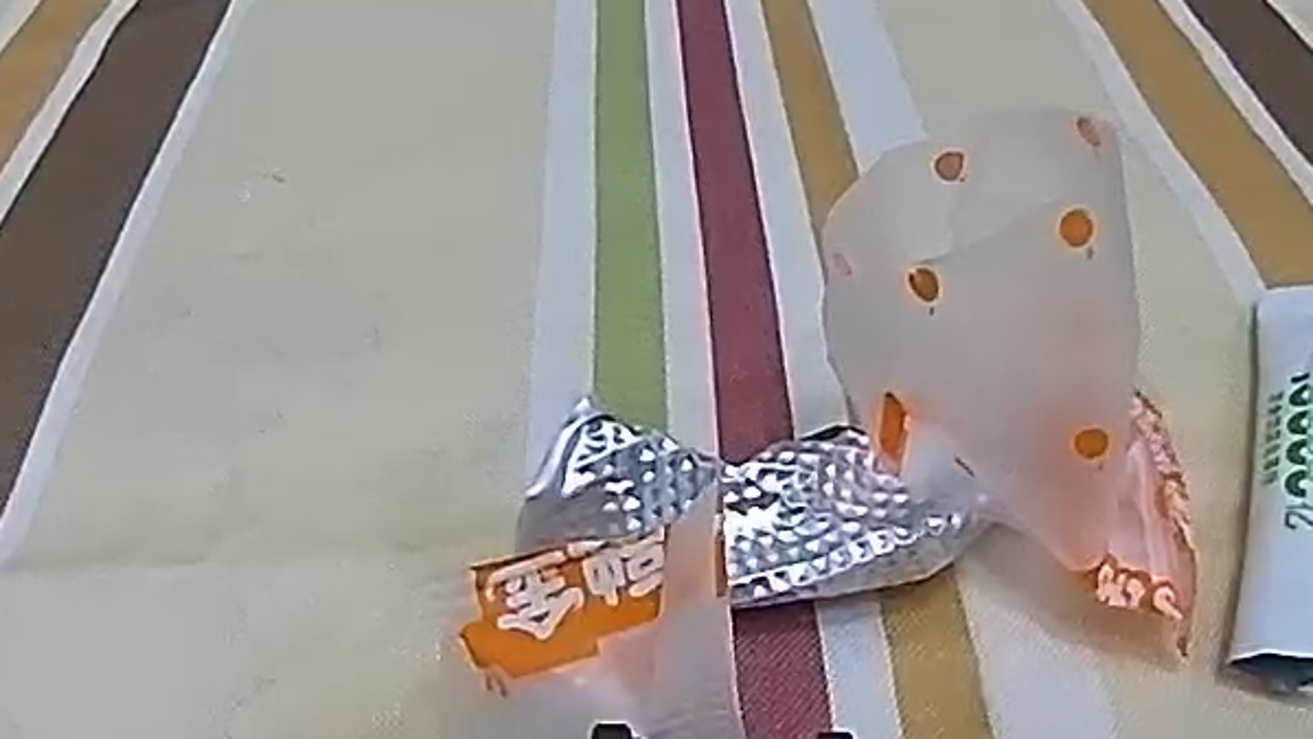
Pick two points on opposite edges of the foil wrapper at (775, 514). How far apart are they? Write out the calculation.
Actual span ≈ 6.1 cm
Edges: (529, 490), (974, 534)
Apparent span = √((974 - 529)² + (534 - 490)²) = 447 px
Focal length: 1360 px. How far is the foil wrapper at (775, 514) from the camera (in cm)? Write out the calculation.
Depth = focal length · actual span / apparent span = 1360 · 6.1 / 447 = 18.6 cm
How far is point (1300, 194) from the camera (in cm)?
27.2
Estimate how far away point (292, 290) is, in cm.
23.4
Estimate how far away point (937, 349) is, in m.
0.169
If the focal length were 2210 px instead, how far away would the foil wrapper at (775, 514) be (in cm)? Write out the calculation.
Depth = focal length · actual span / apparent span = 2210 · 6.1 / 447 = 30.2 cm
